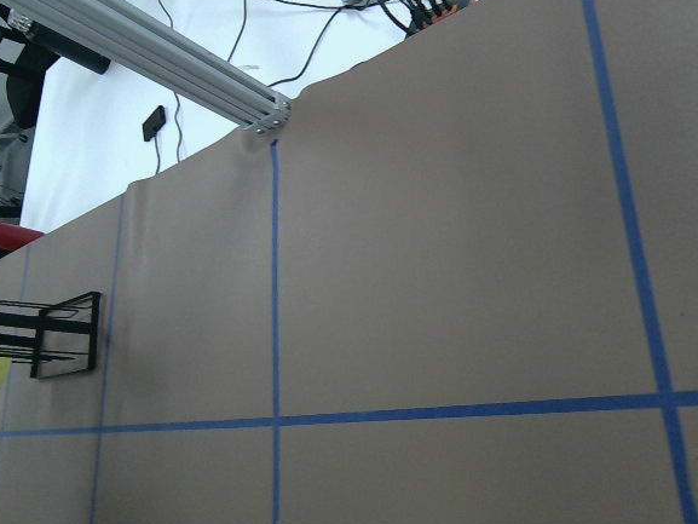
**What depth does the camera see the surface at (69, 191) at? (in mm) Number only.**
1437

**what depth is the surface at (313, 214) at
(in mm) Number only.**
698

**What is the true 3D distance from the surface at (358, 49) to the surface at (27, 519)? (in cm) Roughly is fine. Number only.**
100

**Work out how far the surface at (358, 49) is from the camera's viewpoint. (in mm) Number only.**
778

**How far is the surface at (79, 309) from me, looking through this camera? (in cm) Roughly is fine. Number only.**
95

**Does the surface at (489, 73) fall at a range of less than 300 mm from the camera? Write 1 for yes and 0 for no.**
0

